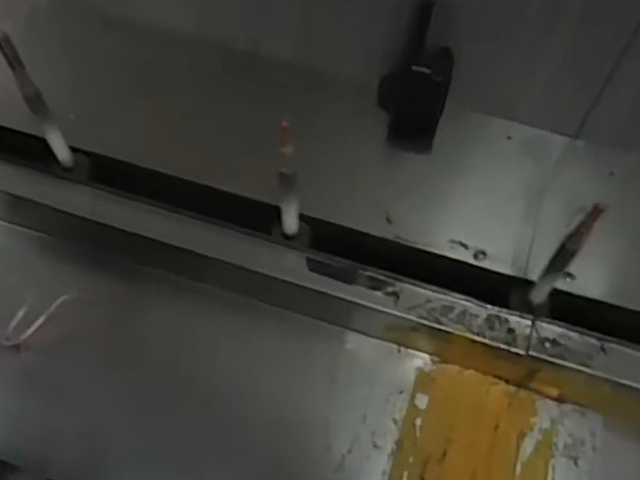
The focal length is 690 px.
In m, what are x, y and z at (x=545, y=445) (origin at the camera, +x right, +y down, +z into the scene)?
(0.229, 0.210, 0.702)

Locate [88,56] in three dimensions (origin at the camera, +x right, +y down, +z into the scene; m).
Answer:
(-0.271, -0.215, 0.821)

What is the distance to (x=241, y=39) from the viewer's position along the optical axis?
2.789ft

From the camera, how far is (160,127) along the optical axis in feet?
2.838

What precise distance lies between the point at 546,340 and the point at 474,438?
12.5 cm

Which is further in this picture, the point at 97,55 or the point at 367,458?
the point at 97,55

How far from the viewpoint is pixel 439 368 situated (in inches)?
29.30

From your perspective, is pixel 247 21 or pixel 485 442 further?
pixel 247 21

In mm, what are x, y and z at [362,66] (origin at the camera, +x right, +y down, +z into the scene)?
(51, -208, 836)

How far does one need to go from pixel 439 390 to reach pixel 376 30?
41.8cm

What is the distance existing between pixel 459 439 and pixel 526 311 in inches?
5.79

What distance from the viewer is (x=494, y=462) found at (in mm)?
695

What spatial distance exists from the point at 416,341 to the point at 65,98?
49.2 centimetres

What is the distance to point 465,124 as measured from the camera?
0.800 meters

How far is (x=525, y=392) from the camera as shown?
72.9 centimetres

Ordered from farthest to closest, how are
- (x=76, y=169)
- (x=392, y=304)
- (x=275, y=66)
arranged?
(x=275, y=66)
(x=76, y=169)
(x=392, y=304)

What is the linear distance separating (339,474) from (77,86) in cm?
53.2

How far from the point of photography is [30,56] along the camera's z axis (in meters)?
0.792

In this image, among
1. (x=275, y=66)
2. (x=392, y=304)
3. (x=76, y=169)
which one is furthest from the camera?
(x=275, y=66)

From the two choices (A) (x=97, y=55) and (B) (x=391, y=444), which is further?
(A) (x=97, y=55)

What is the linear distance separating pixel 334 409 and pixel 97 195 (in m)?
0.383

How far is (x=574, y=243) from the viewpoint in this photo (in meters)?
0.586

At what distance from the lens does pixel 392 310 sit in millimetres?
695
